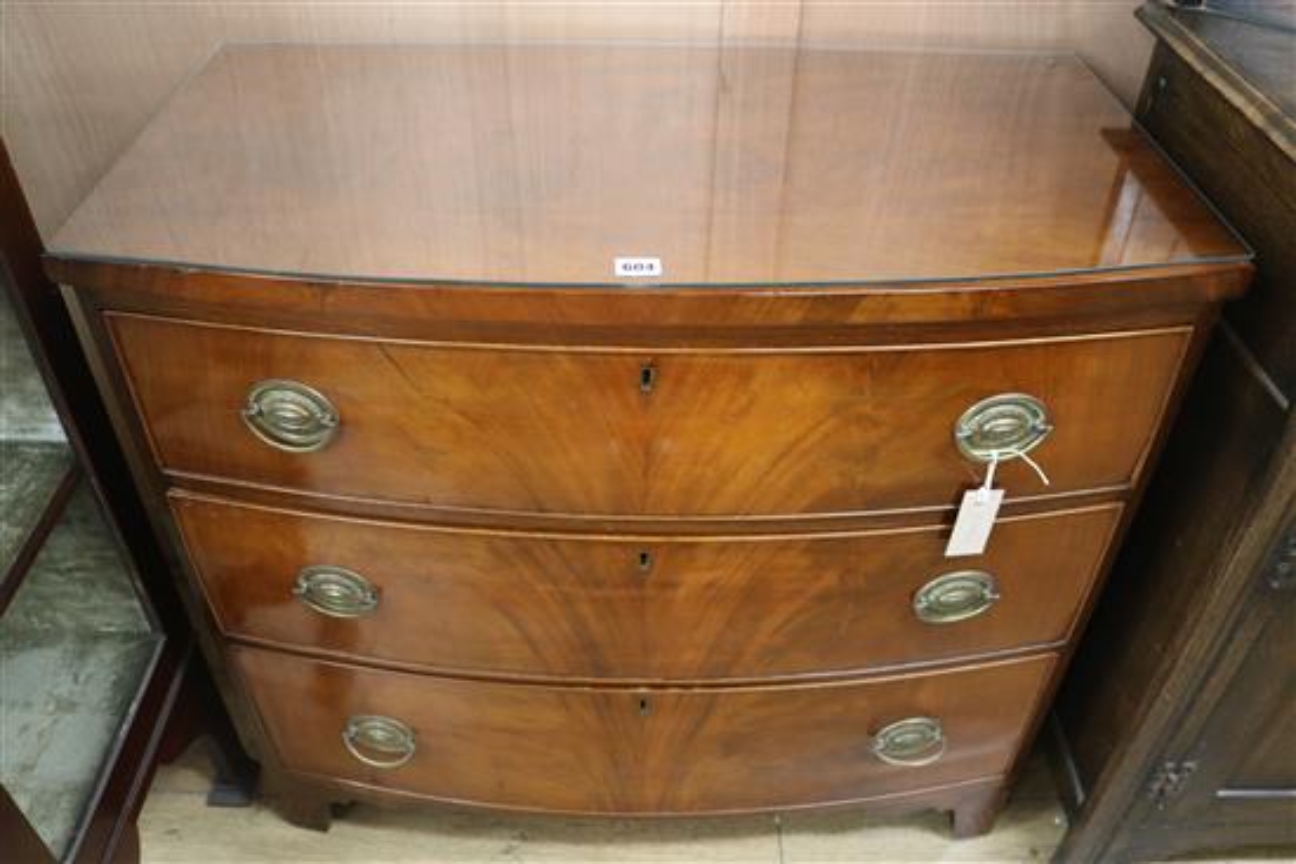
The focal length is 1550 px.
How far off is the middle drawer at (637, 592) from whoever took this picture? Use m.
Roughly 1.364 metres

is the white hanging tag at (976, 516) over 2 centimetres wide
Yep

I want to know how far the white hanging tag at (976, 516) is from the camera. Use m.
Roughly 1.305 metres

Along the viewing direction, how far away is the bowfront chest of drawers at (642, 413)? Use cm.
Roughly 123.0 centimetres

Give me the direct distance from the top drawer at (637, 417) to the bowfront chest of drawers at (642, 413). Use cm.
Roughly 0.6 centimetres

